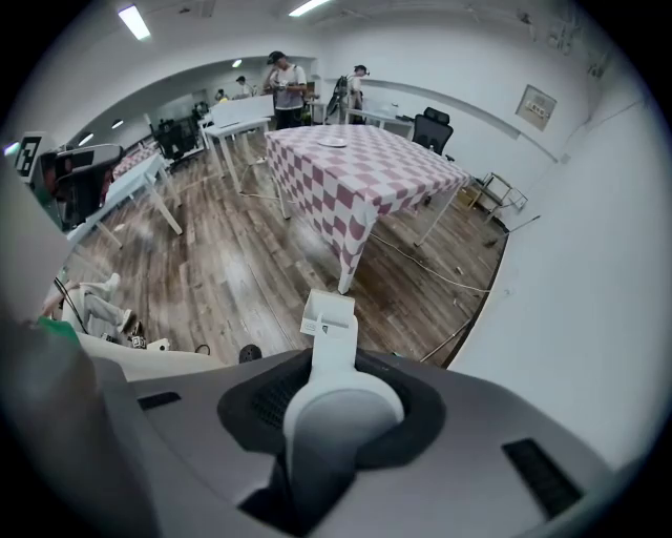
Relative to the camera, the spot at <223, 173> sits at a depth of 1.82 meters.
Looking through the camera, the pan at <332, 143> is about 0.66 meters away.
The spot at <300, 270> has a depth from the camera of 1.14 meters.
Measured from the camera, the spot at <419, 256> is 1.32 meters away.
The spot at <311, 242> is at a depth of 1.29 meters.
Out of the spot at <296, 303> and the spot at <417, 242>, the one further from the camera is the spot at <417, 242>.
